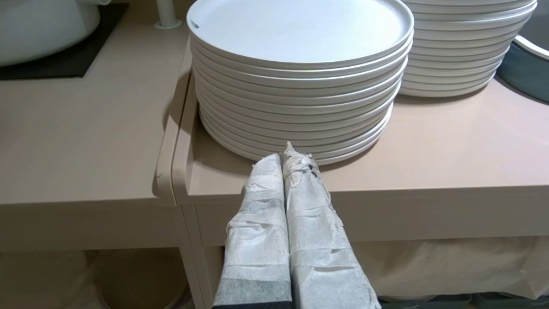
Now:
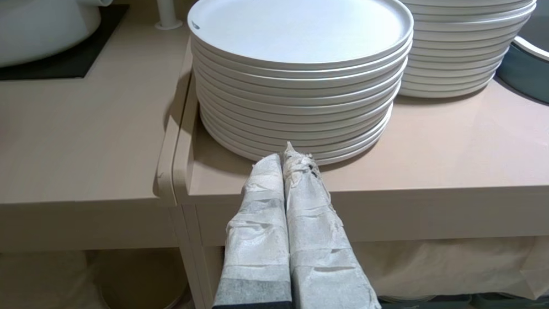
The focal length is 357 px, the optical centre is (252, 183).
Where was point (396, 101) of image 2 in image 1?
[396, 101]
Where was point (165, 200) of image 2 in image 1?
[164, 200]
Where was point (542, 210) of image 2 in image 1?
[543, 210]
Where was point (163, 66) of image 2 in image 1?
[163, 65]
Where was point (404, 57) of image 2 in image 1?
[404, 57]
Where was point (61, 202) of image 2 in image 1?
[60, 202]
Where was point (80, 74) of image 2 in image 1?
[79, 73]
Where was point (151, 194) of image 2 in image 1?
[150, 194]
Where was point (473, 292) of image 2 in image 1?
[473, 292]
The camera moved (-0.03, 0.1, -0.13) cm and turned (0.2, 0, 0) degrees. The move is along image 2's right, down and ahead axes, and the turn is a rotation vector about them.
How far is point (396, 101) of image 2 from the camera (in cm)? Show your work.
In image 1: (396, 101)
Lens distortion: small
Corrected for the turn = (396, 101) rotated by (-0.2, 0, 0) degrees = (396, 102)
Parallax in y = 102 - 101 = 1 px, too small to triangulate
Estimated depth ≈ 48.2 cm
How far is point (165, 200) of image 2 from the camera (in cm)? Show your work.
In image 1: (164, 200)
Lens distortion: small
Corrected for the turn = (164, 200) rotated by (-0.2, 0, 0) degrees = (164, 201)
Parallax in x = 164 - 165 = -1 px, too small to triangulate
Estimated depth ≈ 36.5 cm
